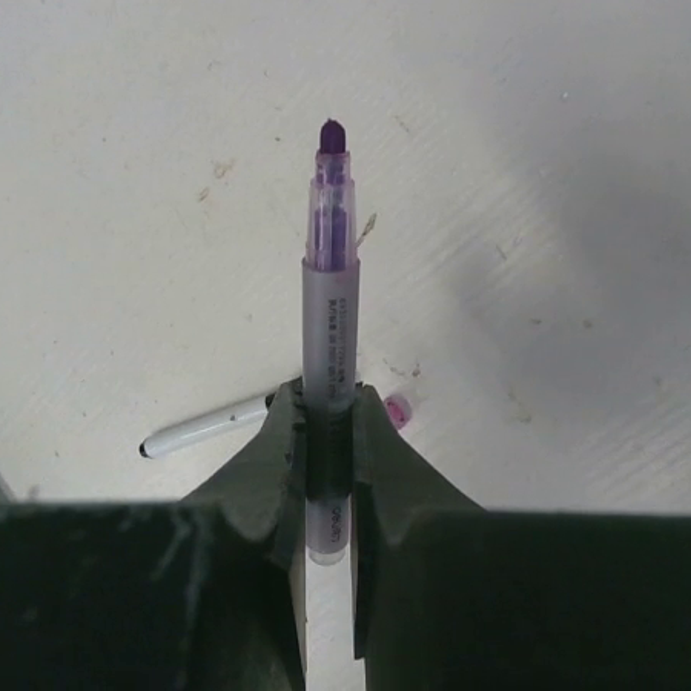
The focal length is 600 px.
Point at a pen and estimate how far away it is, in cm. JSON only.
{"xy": [330, 267], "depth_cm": 11.5}
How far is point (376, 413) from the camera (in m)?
0.120
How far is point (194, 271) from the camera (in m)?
0.256
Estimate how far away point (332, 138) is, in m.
0.118
